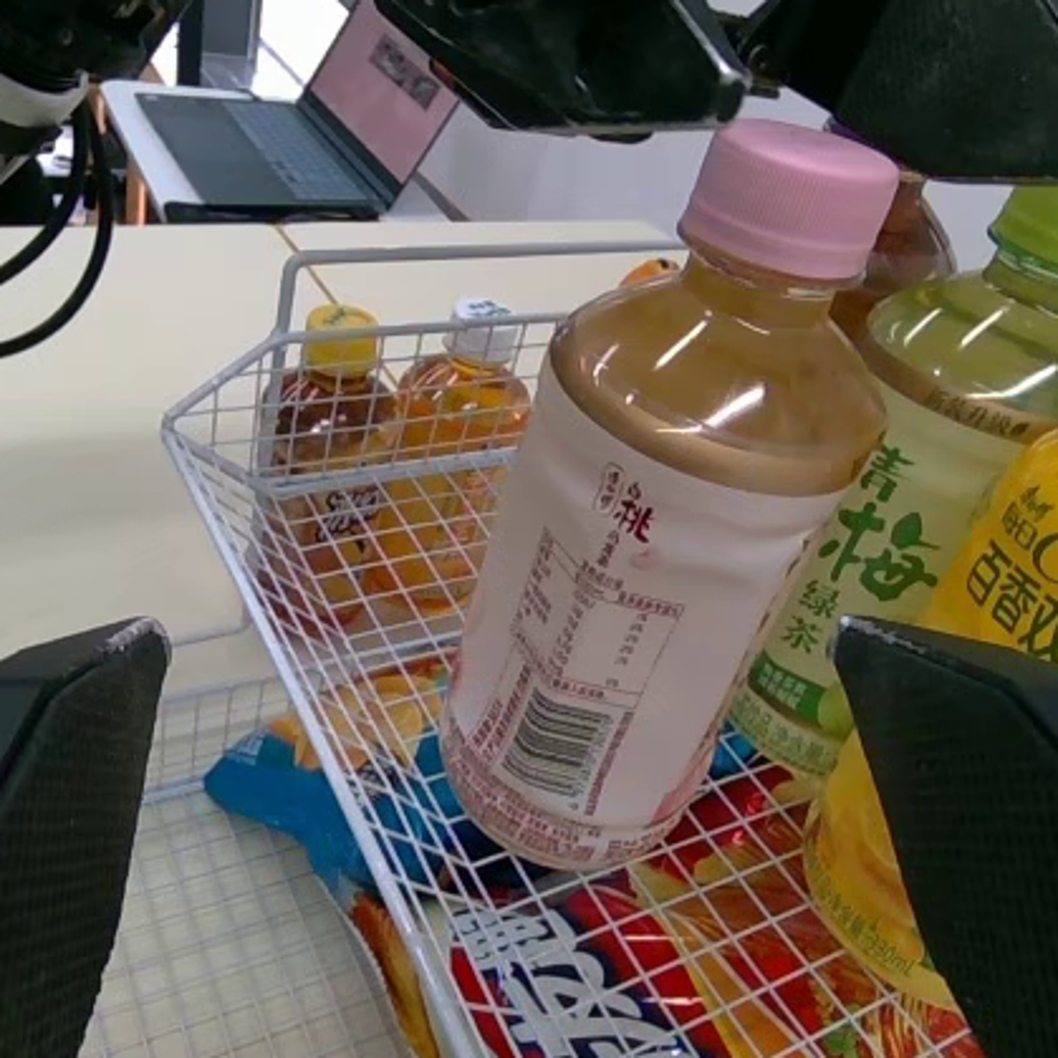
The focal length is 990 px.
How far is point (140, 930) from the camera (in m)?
0.351
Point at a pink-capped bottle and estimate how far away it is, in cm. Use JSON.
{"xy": [710, 415], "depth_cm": 16.2}
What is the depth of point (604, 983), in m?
0.282
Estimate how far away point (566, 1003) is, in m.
0.283
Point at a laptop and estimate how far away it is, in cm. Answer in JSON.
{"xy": [339, 150], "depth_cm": 111.6}
